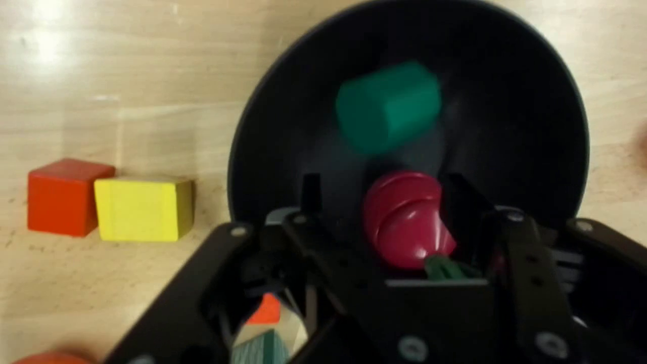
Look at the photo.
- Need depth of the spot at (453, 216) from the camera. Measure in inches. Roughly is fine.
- Around 6 inches
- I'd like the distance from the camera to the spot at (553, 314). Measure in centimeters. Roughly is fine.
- Around 7 centimeters
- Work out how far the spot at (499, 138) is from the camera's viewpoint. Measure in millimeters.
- Around 212 millimeters
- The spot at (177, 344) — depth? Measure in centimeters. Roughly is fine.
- Around 7 centimeters
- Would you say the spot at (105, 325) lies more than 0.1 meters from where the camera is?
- Yes
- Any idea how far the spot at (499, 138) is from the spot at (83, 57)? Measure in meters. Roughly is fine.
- Around 0.23 meters
